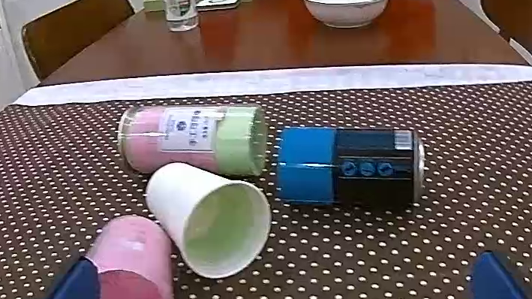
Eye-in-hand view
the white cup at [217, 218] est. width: 0.10 metres.
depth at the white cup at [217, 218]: 0.35 metres.
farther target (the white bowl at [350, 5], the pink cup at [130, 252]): The white bowl.
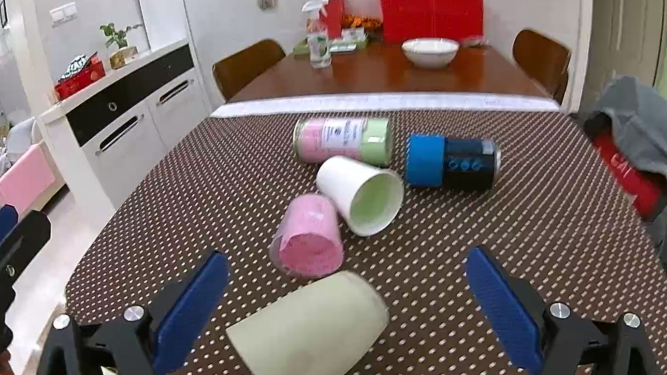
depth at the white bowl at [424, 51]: 0.77 metres.
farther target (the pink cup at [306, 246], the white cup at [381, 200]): The white cup.
